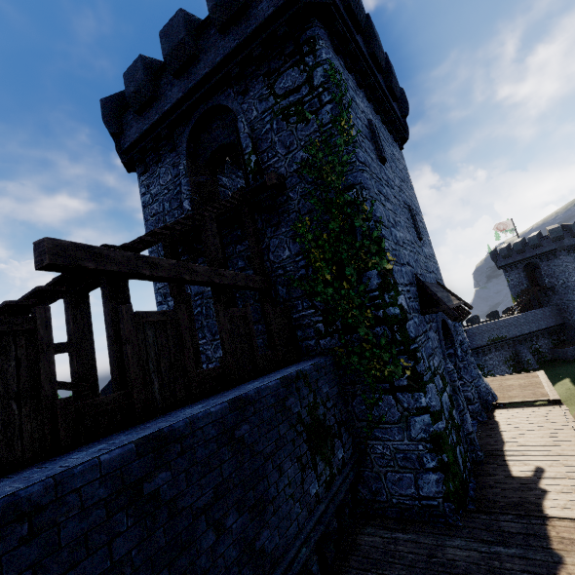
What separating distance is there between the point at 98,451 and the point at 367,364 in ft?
20.4

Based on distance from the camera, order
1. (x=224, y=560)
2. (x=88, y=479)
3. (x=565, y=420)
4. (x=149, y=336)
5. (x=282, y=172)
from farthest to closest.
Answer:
(x=565, y=420)
(x=282, y=172)
(x=149, y=336)
(x=224, y=560)
(x=88, y=479)

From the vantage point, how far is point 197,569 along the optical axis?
3.63m

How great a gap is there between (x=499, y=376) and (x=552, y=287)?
36231 millimetres

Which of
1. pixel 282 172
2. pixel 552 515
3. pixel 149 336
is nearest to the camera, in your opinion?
pixel 149 336

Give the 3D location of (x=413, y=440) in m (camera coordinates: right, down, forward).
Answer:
(3.02, 3.63, 7.45)

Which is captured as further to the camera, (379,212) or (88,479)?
(379,212)

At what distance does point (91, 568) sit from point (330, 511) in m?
4.96

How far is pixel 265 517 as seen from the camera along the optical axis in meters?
4.74

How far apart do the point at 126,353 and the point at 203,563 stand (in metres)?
2.76

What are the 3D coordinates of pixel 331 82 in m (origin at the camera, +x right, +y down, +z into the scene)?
(1.30, -5.97, 8.87)

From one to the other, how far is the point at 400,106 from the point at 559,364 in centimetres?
3969

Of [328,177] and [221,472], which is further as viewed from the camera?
[328,177]

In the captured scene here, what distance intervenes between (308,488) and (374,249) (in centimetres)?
547

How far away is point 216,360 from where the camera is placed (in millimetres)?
11189

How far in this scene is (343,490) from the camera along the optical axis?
7.15 m

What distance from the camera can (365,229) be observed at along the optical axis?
26.4ft

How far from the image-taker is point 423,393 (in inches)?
293

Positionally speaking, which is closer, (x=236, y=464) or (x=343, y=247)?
(x=236, y=464)

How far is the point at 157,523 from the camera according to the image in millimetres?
3392

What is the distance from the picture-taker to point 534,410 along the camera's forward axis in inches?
468

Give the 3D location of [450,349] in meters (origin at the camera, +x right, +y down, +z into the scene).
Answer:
(6.72, 2.52, 12.68)

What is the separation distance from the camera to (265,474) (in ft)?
16.4
